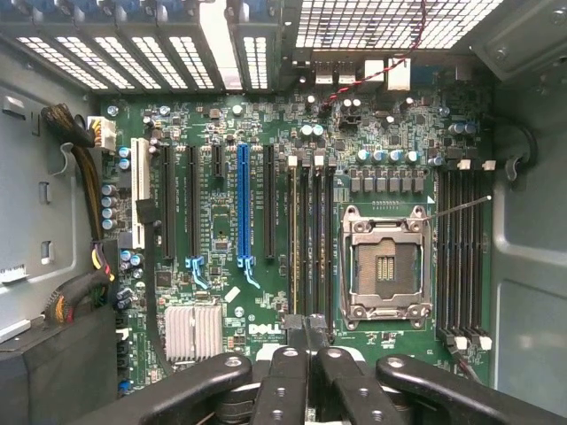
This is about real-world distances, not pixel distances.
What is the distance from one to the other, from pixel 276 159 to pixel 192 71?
3.59 inches

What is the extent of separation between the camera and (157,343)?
0.283 m

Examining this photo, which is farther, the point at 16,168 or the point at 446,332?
the point at 446,332

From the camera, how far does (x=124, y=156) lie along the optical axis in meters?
0.273

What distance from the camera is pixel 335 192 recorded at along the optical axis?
0.942ft

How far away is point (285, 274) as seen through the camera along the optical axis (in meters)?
0.288

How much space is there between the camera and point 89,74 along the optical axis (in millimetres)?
237

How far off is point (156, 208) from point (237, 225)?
6.8cm

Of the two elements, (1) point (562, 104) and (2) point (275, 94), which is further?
(2) point (275, 94)

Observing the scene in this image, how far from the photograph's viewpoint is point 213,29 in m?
0.182

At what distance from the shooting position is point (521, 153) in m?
0.262

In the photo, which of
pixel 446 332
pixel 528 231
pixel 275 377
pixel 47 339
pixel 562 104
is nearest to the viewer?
pixel 275 377

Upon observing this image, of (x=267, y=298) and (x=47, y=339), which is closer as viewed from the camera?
(x=47, y=339)

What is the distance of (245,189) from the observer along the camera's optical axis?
27.5 cm

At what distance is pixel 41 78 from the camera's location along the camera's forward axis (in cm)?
21.9

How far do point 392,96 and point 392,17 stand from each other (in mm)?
71

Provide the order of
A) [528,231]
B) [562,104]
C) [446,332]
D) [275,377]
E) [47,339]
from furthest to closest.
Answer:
1. [446,332]
2. [528,231]
3. [562,104]
4. [47,339]
5. [275,377]

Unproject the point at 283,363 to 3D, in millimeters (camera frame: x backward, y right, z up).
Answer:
(-102, 0, -43)

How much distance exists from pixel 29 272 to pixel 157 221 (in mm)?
92

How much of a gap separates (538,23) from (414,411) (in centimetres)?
21.0

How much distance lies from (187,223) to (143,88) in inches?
4.33

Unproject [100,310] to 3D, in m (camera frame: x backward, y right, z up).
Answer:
(-0.245, -0.129, -0.066)

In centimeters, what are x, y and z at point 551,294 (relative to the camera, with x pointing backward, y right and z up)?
(-23.3, 18.2, -5.2)
